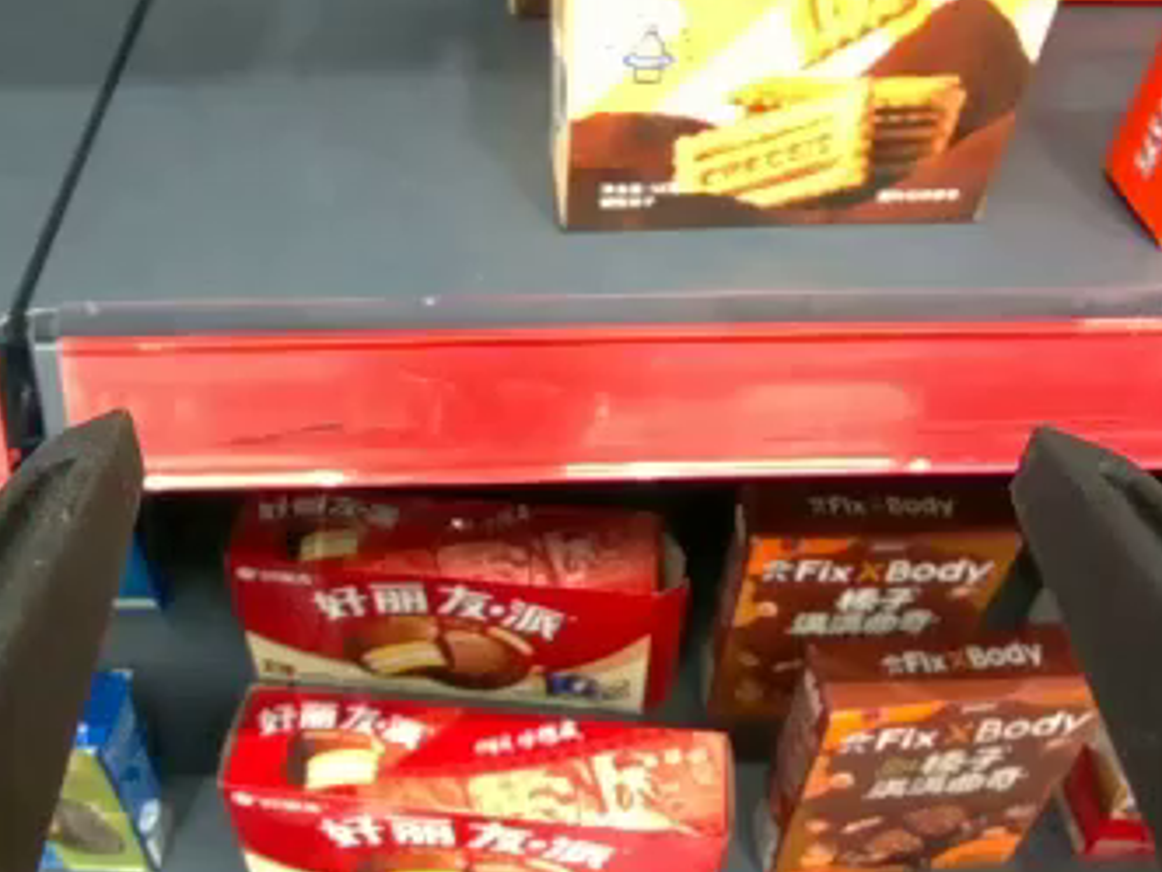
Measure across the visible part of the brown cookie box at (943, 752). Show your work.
Real size ≈ 14.2 cm
Edge pixels: (776, 768), (1086, 740)
Apparent size = sqrt((1086 - 776)^2 + (768 - 740)^2) = 311 px
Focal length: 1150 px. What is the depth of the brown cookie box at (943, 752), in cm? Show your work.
Distance from the camera = focal length * real size / apparent size = 1150 * 14.2 / 311 = 52.5 cm
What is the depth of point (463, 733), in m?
0.511
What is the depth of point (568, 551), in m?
0.540
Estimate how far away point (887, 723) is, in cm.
47.9
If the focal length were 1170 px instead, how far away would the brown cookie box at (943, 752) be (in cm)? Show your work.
Distance from the camera = focal length * real size / apparent size = 1170 * 14.2 / 311 = 53.4 cm
